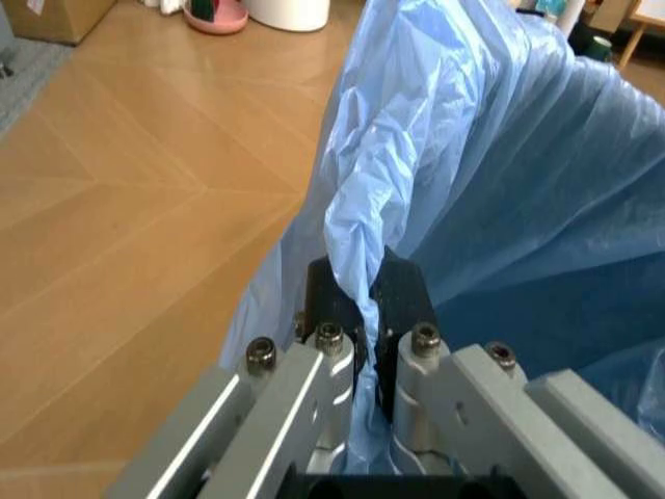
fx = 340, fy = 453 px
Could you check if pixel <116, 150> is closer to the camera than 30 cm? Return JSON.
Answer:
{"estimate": false}
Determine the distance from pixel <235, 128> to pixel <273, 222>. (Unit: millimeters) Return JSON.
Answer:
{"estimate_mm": 260}
